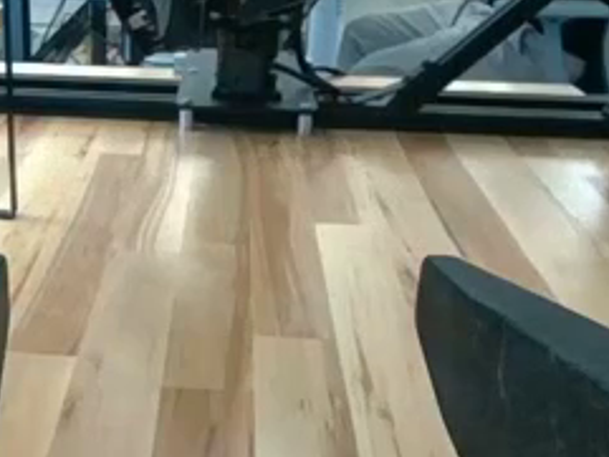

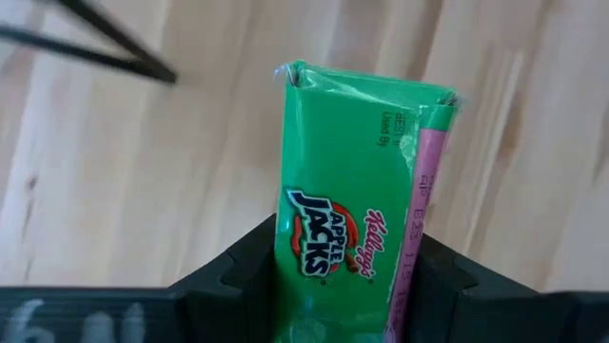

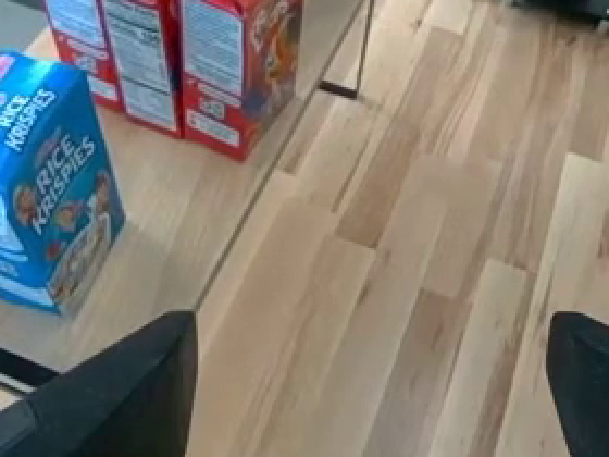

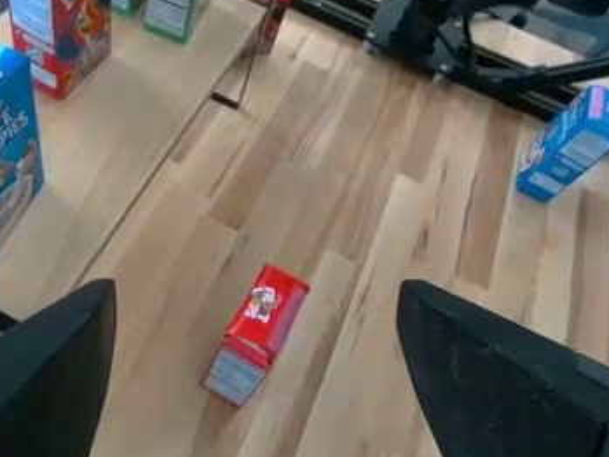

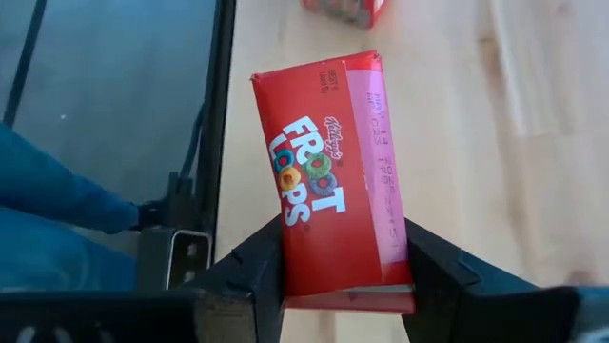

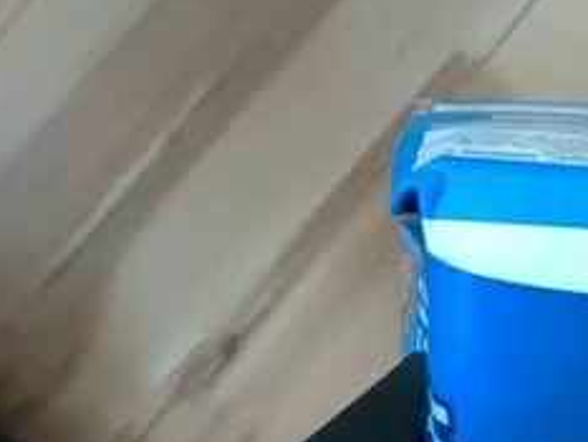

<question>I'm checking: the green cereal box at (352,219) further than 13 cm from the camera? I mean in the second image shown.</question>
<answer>no</answer>
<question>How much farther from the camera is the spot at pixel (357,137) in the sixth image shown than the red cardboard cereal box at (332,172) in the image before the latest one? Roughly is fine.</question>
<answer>15 cm</answer>
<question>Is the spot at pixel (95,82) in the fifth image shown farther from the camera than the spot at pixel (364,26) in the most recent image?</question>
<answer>yes</answer>
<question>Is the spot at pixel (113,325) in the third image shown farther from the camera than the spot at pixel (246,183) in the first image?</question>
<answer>no</answer>
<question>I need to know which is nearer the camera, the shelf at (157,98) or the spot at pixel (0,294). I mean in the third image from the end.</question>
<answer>the spot at pixel (0,294)</answer>
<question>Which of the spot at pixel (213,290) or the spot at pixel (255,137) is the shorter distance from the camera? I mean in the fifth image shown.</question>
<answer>the spot at pixel (213,290)</answer>
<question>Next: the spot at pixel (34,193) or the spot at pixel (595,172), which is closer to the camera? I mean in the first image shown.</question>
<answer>the spot at pixel (34,193)</answer>
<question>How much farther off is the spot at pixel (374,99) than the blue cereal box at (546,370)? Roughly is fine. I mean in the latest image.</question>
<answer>about 16 cm</answer>
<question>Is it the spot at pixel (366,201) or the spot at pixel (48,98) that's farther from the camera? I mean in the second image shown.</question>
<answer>the spot at pixel (48,98)</answer>
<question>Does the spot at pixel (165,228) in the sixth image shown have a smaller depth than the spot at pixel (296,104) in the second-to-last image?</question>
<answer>no</answer>
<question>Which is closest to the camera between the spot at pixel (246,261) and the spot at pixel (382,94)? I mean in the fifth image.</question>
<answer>the spot at pixel (246,261)</answer>
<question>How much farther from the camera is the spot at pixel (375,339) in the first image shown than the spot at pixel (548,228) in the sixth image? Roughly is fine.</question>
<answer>39 cm</answer>
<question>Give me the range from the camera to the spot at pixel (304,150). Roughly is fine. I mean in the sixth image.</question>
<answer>about 23 cm</answer>
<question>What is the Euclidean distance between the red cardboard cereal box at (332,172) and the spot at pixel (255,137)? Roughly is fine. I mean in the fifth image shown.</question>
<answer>about 19 cm</answer>
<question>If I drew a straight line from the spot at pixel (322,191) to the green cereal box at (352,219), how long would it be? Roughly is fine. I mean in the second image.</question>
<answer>about 1 cm</answer>
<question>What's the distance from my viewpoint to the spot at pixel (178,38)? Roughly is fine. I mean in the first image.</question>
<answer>about 52 cm</answer>
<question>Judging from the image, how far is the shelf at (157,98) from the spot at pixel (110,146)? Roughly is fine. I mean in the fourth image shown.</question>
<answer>about 7 cm</answer>
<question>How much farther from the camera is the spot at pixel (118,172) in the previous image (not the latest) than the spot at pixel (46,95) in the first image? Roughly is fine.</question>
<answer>43 cm</answer>
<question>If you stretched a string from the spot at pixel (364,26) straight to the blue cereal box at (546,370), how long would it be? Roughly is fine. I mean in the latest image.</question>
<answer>about 17 cm</answer>
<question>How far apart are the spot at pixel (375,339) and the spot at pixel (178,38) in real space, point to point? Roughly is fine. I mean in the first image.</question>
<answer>about 23 cm</answer>
